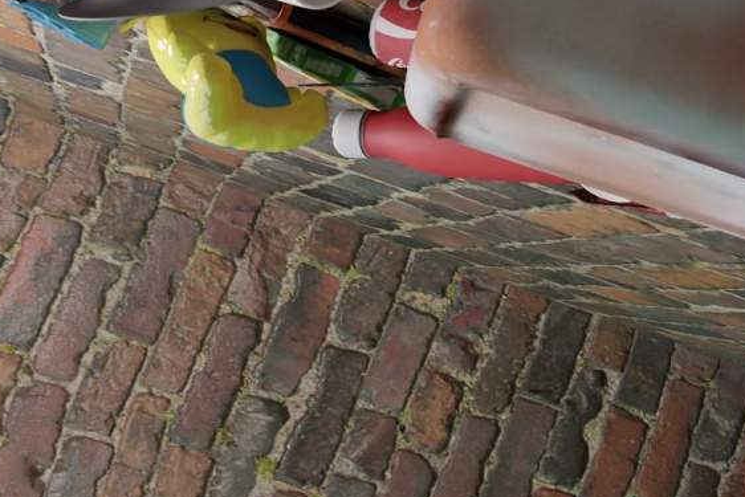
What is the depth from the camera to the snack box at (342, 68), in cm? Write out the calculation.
Opposite edges: (269, 46), (404, 103)
True size across the line of sight ≈ 14.0 cm
Size in pixels = √((404 - 269)² + (103 - 46)²) = 147 px
Focal length ≈ 1220 px
Depth = focal length · true size / size in pixels = 1220 · 14.0 / 147 = 116.2 cm
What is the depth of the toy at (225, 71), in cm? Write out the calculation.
Opposite edges: (169, 14), (290, 149)
True size across the line of sight ≈ 15.6 cm
Size in pixels = √((290 - 169)² + (149 - 14)²) = 181 px
Depth = focal length · true size / size in pixels = 1220 · 15.6 / 181 = 105.1 cm
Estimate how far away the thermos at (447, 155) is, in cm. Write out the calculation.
Opposite edges: (331, 134), (567, 181)
True size across the line of sight ≈ 20.4 cm
Size in pixels = √((567 - 331)² + (181 - 134)²) = 241 px
Depth = focal length · true size / size in pixels = 1220 · 20.4 / 241 = 103.3 cm
